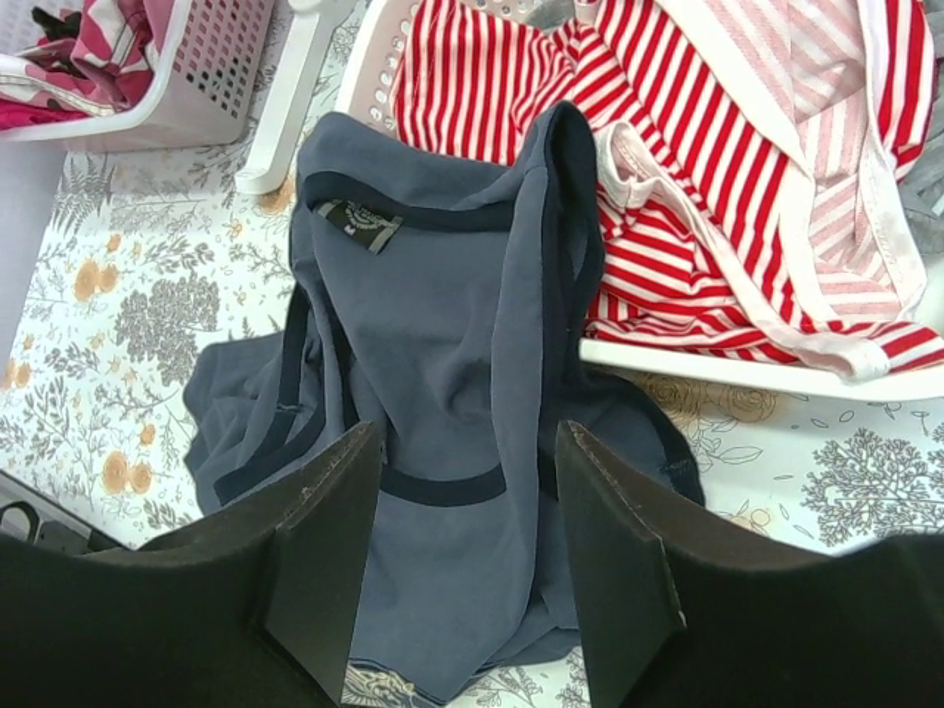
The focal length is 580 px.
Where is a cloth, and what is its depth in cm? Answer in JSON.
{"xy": [444, 294], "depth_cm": 30.1}
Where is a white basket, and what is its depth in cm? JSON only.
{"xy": [195, 103], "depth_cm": 46.4}
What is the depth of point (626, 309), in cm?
28.3
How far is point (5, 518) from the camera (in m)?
0.596
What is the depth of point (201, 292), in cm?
52.4
